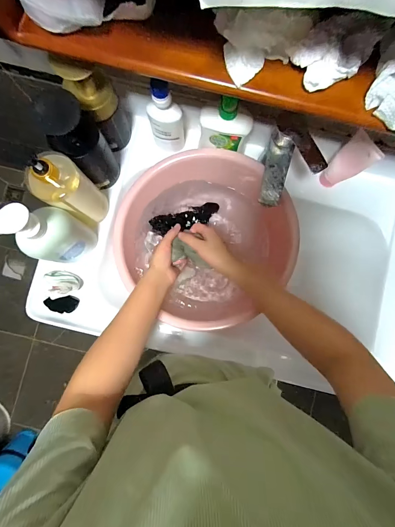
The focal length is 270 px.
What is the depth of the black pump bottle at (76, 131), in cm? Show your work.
Edge pixels: (37, 95), (116, 181)
Actual size ≈ 20.3 cm
Size in pixels = √((116 − 37)² + (181 − 95)²) = 117 px
Depth = focal length × actual size ÷ size in pixels = 270 × 20.3 ÷ 117 = 46.8 cm
